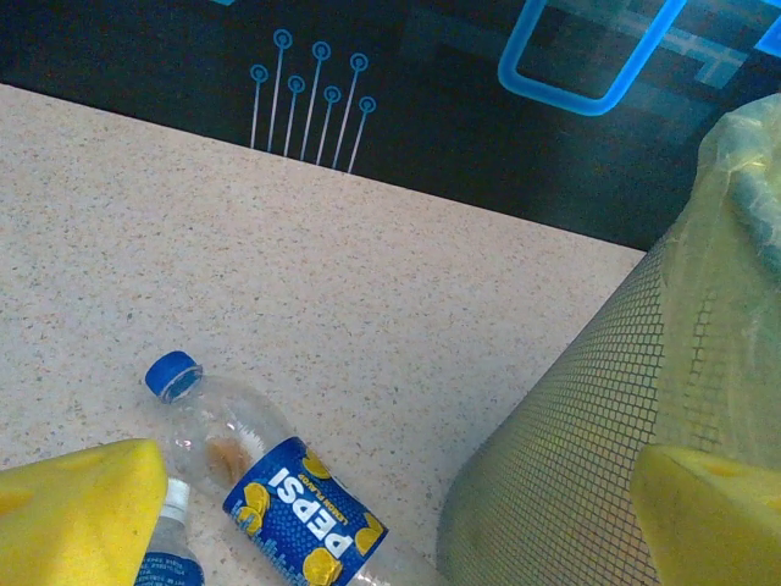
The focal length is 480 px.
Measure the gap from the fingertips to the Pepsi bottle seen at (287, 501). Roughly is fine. 18 cm in a straight line.
